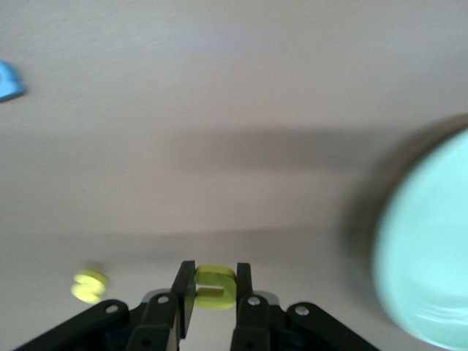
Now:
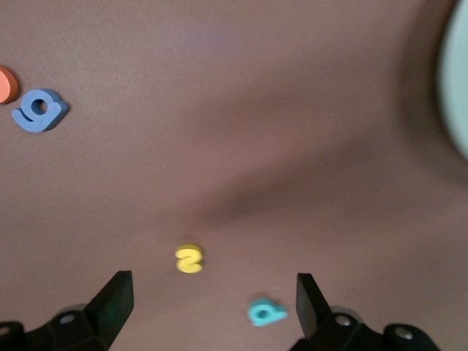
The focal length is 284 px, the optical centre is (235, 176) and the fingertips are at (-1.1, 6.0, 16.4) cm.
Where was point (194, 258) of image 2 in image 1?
[94, 288]
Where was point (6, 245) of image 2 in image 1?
out of view
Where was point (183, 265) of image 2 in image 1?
[78, 291]
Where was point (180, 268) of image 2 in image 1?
[73, 292]
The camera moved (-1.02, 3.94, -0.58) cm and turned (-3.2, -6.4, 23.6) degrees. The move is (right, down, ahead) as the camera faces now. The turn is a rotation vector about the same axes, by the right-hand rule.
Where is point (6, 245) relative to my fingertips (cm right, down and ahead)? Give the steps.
Match in image 1: out of view, so can't triangulate
Estimated depth ~ 24.0 cm
Right of the camera ~ -19.6 cm
Down from the camera ~ 5.9 cm
Offset = (right, down, depth) - fingertips = (-19.6, 5.9, 24.0) - (-1.1, 6.0, 16.4) = (-18.5, -0.1, 7.6) cm
Between the fingers? no
